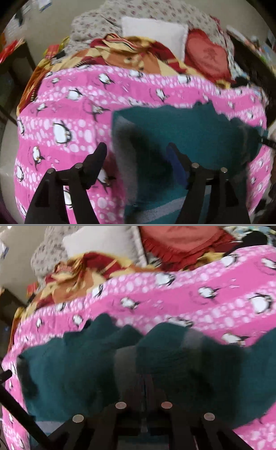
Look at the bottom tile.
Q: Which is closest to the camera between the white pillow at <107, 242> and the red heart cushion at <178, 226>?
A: It looks like the red heart cushion is nearer.
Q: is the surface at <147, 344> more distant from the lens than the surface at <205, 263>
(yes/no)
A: No.
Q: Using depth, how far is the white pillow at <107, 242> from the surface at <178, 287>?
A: roughly 16.0 inches
